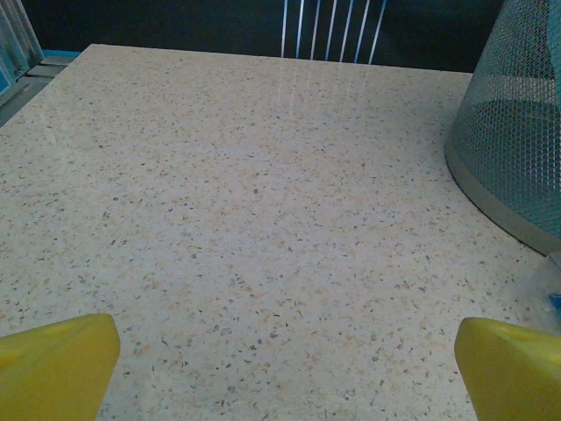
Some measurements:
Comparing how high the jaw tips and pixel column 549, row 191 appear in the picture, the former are lower.
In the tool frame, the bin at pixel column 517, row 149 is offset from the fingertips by 15.2 cm right, 0.7 cm up and 15.1 cm forward.
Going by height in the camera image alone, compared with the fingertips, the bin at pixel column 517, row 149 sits higher.
